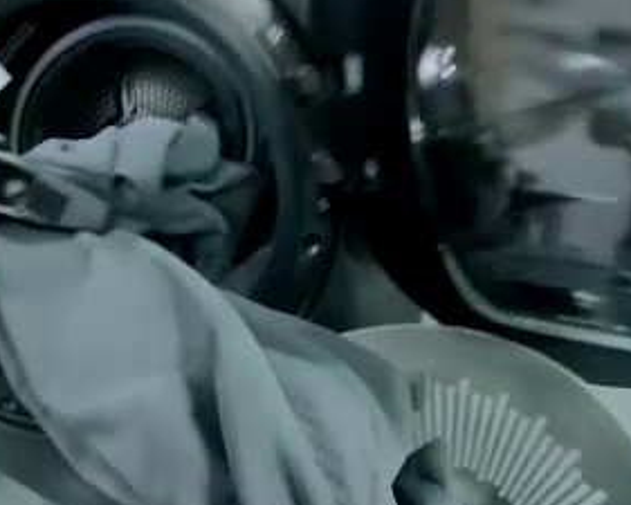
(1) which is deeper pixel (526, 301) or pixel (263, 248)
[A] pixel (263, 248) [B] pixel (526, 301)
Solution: [A]
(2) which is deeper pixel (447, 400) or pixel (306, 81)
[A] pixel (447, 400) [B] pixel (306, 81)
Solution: [A]
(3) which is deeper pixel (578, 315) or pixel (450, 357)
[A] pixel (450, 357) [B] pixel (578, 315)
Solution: [A]
